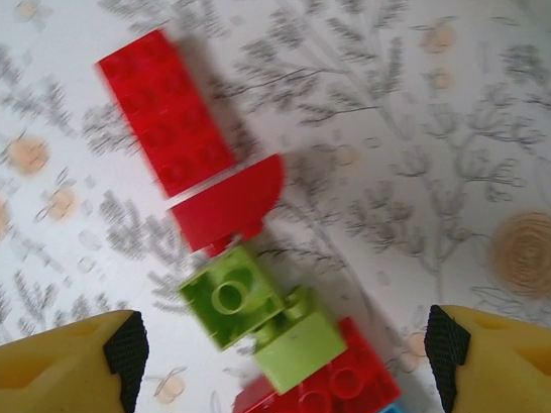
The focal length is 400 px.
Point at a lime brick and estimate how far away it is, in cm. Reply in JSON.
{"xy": [228, 295], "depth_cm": 16.1}
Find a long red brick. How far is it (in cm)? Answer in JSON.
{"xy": [162, 111], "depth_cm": 16.0}
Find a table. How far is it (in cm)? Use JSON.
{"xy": [430, 86], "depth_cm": 17.7}
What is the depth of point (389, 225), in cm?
17.9
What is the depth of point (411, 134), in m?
0.178
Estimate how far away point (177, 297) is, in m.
0.181
